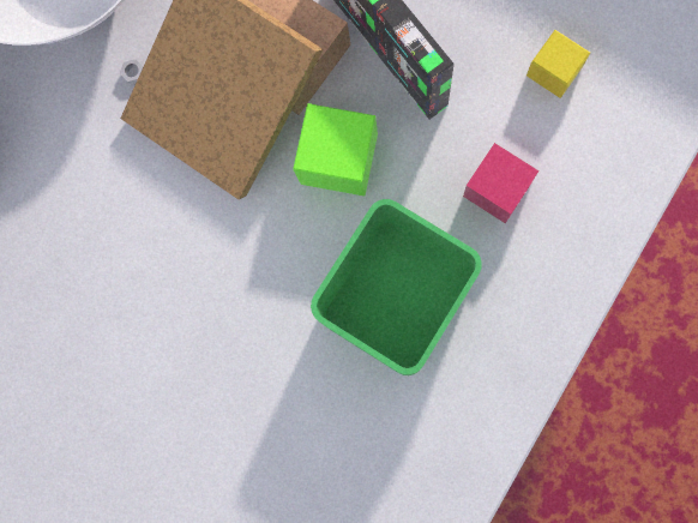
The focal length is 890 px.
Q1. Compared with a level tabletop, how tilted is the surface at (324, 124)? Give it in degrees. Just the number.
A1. 0

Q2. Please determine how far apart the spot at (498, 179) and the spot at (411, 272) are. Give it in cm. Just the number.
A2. 9

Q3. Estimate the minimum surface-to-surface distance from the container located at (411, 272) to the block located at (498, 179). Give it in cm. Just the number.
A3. 4

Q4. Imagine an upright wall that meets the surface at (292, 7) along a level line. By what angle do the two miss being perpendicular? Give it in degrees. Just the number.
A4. 0

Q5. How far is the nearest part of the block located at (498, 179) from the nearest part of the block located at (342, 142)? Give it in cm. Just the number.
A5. 7

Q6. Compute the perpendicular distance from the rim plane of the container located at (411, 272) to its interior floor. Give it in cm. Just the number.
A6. 7

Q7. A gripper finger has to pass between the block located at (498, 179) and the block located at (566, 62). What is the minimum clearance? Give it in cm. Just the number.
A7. 7

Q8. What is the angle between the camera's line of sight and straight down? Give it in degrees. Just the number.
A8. 9

